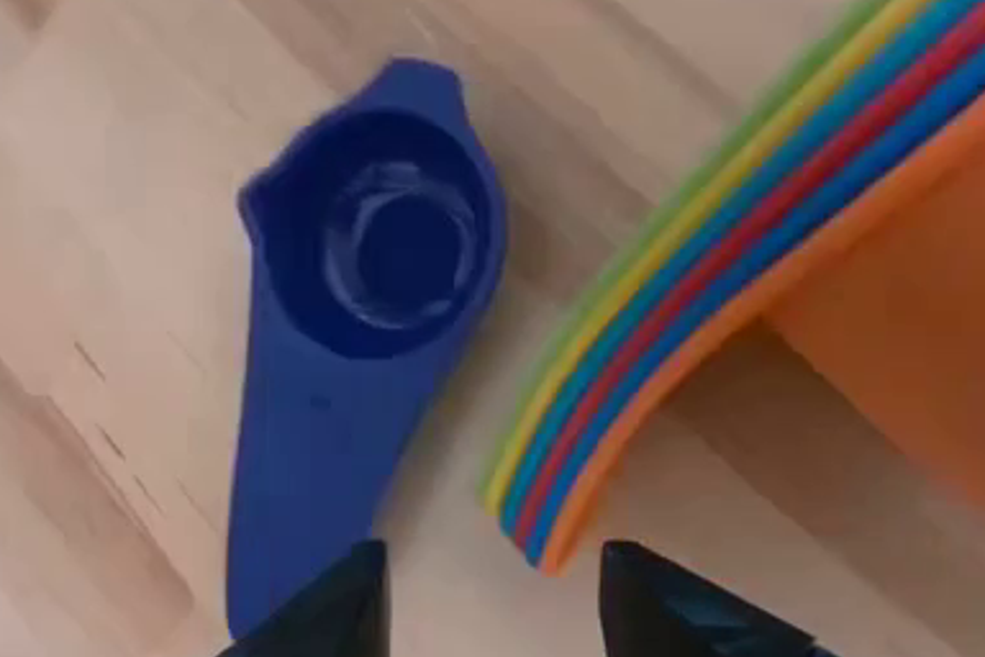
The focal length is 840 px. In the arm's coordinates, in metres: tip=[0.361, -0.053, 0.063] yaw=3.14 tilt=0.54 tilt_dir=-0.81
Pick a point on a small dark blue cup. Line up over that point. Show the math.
Small dark blue cup: at (368, 245)
Where the gripper would land: (575, 542)
Error right in the picture ≈ -0.050 m
Error up in the picture ≈ 0.061 m
Picture right, in the arm's axes = (cos(yaw), sin(yaw)) = (cos(3.14), sin(3.14)) = (-1.000, 0.002)
Picture up, in the arm's axes = (-sin(yaw), cos(yaw)) = (-0.002, -1.000)
Move = error right × picture right + error up × picture up = -0.050 × (-1.000, 0.002) + 0.061 × (-0.002, -1.000) = (0.050, -0.061) m
Goal = tip + move = (0.361, -0.053) + (0.050, -0.061) = (0.411, -0.114) m
Length of the move = √(0.050² + (-0.061)²) = 0.079 m
Lined up before moving (within 0.02 m)? 0.079 ≥ 0.02, so no
